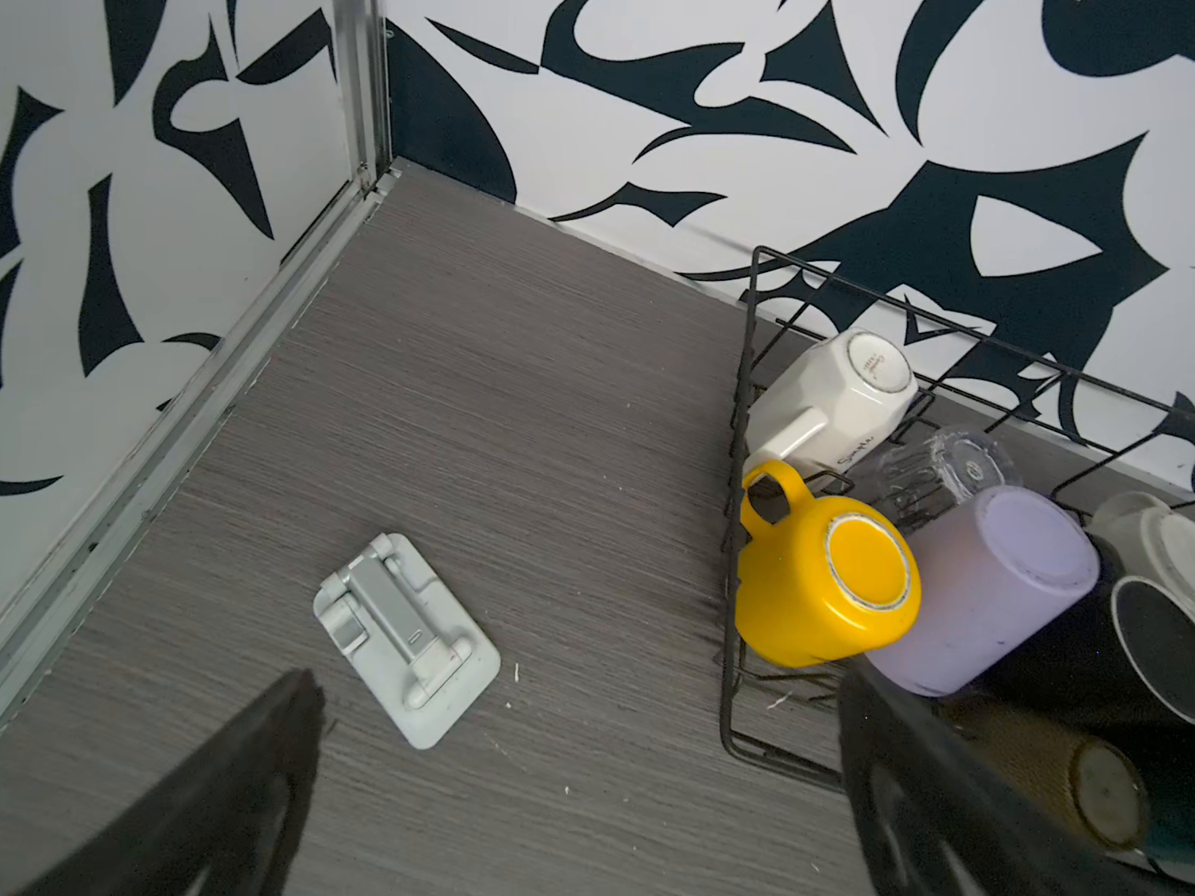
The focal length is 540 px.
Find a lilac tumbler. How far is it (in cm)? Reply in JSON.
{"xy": [1005, 556], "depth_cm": 28.3}
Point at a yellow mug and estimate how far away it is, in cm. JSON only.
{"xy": [829, 593], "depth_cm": 29.1}
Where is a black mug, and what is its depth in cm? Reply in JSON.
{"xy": [1123, 663], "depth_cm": 31.4}
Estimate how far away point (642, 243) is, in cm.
57.5
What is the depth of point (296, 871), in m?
0.276
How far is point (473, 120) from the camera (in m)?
0.522
